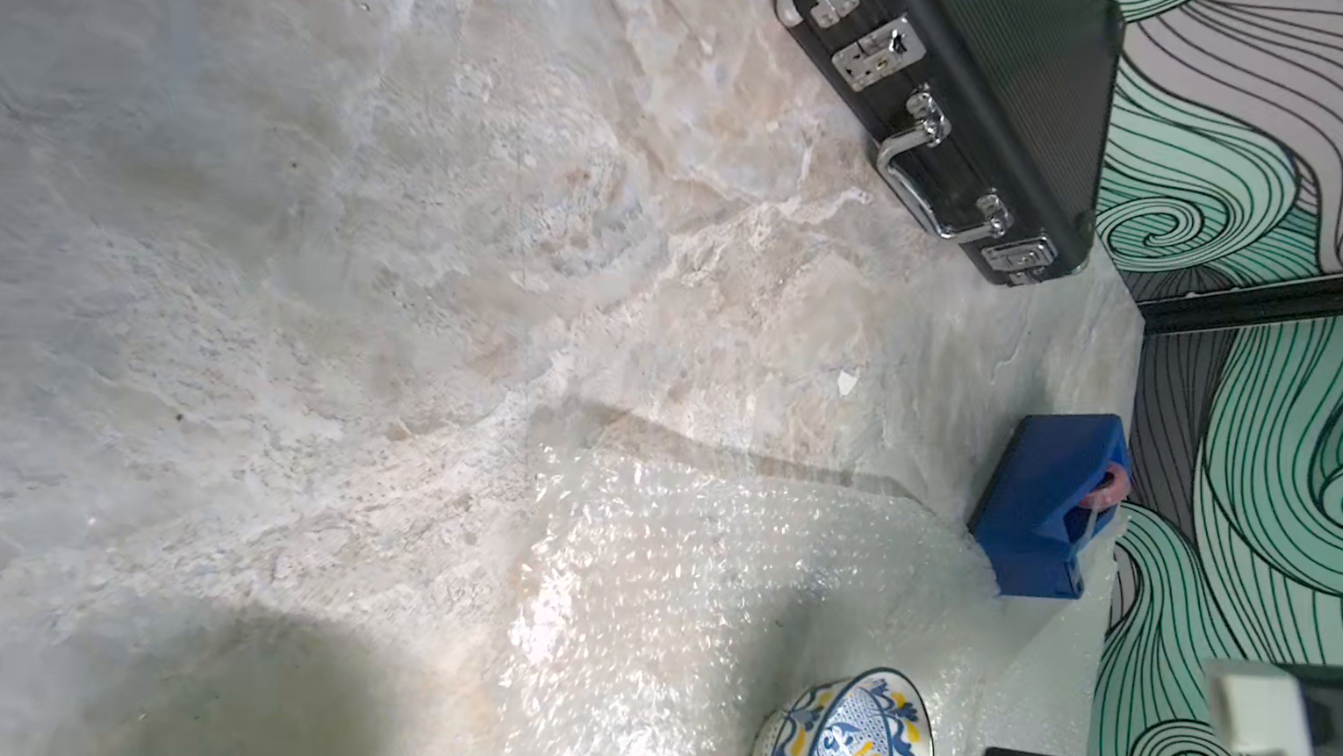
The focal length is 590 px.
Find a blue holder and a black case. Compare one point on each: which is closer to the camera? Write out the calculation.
Blue holder: pixel (1045, 501), depth ≈ 44.6 cm
Black case: pixel (964, 83), depth ≈ 31.6 cm
Compare the depths: 31.6 < 44.6
Closer: black case
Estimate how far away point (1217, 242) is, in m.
0.646
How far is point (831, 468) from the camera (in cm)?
35.2
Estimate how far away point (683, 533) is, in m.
0.285
